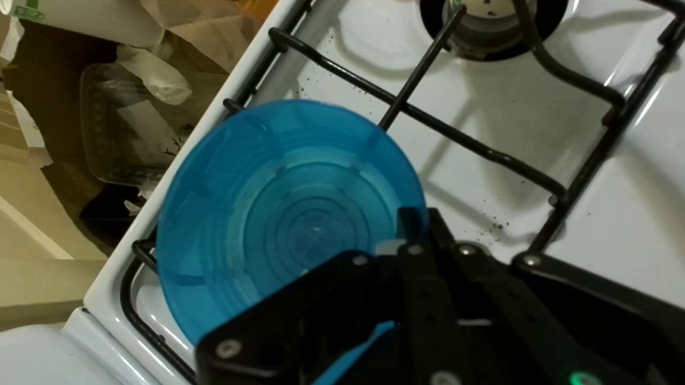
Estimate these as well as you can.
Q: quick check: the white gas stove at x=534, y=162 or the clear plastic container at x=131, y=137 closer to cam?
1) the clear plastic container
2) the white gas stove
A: 2)
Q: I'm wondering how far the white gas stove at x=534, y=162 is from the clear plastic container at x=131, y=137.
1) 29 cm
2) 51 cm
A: 2)
